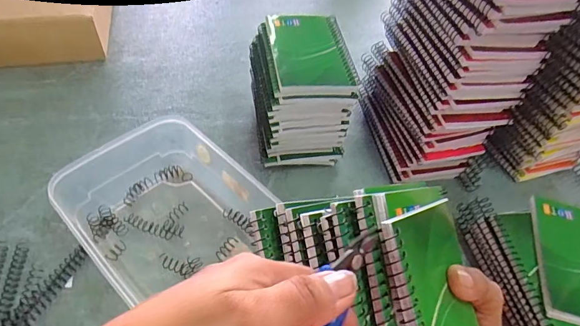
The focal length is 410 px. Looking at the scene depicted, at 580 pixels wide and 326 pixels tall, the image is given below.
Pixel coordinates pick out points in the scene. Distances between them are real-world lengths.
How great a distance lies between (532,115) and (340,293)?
0.412 m

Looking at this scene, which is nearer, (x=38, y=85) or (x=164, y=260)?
(x=164, y=260)

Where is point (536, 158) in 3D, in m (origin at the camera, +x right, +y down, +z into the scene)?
(0.299, -0.005, 0.493)

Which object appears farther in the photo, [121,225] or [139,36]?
[139,36]

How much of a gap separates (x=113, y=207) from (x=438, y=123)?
14.45 inches

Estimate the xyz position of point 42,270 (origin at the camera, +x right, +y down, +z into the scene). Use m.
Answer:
(-0.245, 0.106, 0.408)

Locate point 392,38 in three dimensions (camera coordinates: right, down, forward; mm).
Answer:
(125, -151, 497)

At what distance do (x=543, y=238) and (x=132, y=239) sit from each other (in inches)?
16.43

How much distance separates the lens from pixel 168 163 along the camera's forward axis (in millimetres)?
497

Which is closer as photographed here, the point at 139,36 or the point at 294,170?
the point at 294,170

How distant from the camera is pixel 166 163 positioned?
1.627ft

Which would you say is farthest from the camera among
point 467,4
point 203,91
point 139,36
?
point 139,36

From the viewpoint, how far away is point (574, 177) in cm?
53.2

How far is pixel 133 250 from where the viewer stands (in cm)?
42.4

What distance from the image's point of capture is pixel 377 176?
514 millimetres

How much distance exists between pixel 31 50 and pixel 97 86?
0.119 metres

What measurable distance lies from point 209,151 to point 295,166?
121 millimetres

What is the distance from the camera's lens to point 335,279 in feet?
0.570

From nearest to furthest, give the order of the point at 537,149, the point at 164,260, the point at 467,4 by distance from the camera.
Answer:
the point at 467,4, the point at 164,260, the point at 537,149

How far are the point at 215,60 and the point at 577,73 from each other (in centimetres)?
48.6

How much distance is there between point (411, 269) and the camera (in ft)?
0.729

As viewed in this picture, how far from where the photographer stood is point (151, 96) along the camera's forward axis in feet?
1.943

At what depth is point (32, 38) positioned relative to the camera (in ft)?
1.985
